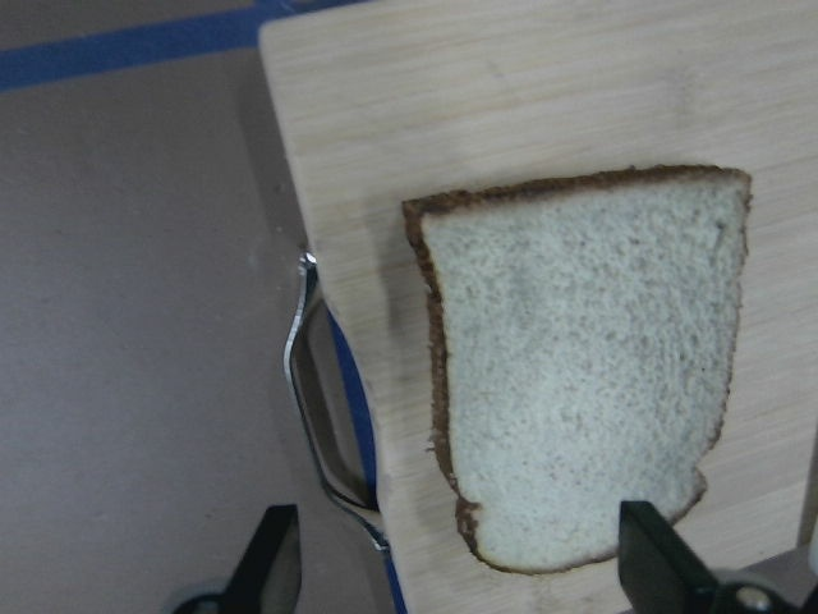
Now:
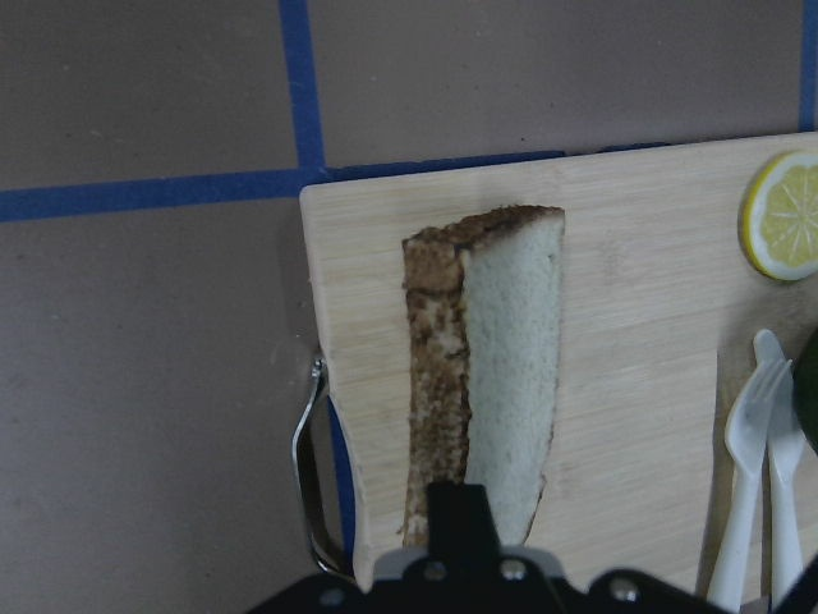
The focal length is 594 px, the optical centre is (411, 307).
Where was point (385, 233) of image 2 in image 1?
[372, 78]
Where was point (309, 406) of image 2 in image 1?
[299, 313]
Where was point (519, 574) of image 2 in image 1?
on the gripper
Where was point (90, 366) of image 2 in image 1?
[32, 280]
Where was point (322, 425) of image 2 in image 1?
[323, 337]
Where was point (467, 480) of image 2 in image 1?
moved
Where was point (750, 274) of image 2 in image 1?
out of view
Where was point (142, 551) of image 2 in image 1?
[130, 493]
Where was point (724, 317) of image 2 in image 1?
out of view
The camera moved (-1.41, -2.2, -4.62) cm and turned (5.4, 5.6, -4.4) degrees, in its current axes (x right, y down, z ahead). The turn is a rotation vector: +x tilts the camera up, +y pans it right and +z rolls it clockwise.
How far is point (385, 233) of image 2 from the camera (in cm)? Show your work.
Match in image 1: (372, 78)
Lens distortion: small
Corrected for the turn = (372, 78) rotated by (-5.4, -5.6, 4.4) degrees = (331, 134)
Disparity in y = 134 - 233 = -99 px
Pixels from centre = 134 - 307 = -173 px
Depth = (focal length · move down - pixels from centre · move ahead) / disparity = (594 · (-2.2) - (-173) · (-4.62)) / (-99) = (-1306.8 - 799.26) / (-99) = -2106.06 / (-99) = 21.3 cm
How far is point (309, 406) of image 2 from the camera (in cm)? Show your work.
Match in image 1: (299, 313)
Lens distortion: small
Corrected for the turn = (299, 313) rotated by (-5.4, -5.6, 4.4) degrees = (235, 359)
Disparity in x = 235 - 309 = -74 px
Pixels from centre = 235 - 411 = -176 px
Depth = (focal length · move right - pixels from centre · move ahead) / disparity = (594 · (-1.41) - (-176) · (-4.62)) / (-74) = (-837.54 - 813.12) / (-74) = -1650.66 / (-74) = 22.3 cm
